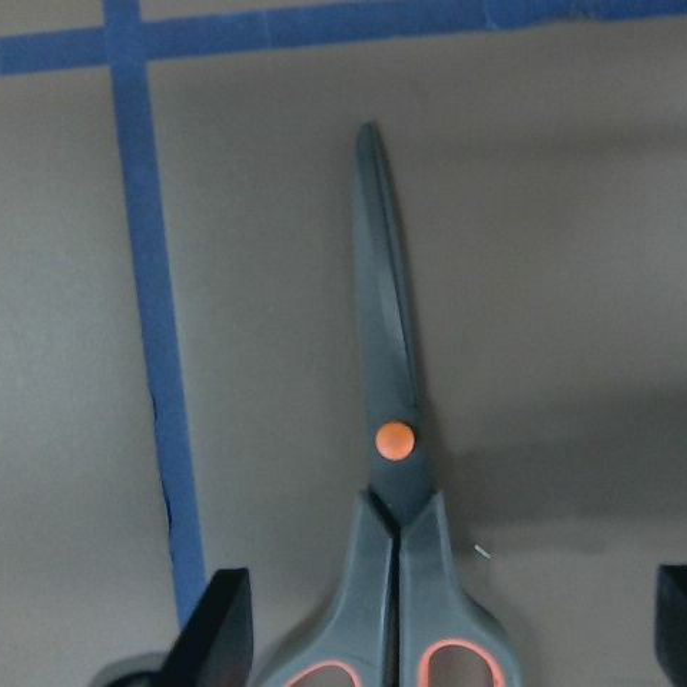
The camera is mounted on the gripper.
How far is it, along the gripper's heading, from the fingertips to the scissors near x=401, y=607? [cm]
1.8 centimetres ahead.
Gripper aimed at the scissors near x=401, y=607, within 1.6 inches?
Yes
